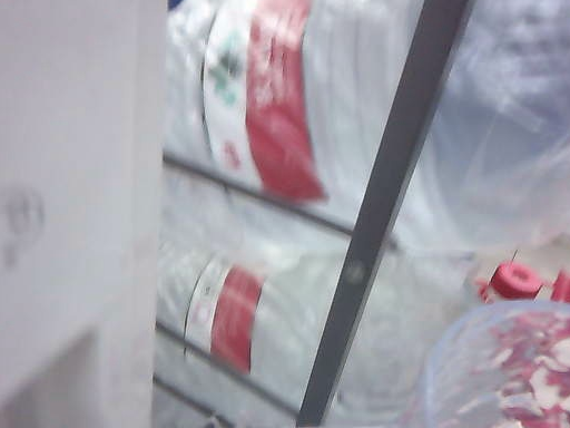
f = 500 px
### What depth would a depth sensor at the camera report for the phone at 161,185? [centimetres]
not found

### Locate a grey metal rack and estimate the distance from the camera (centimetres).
397,165, 28.7 centimetres

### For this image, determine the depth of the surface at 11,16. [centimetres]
9.9 centimetres

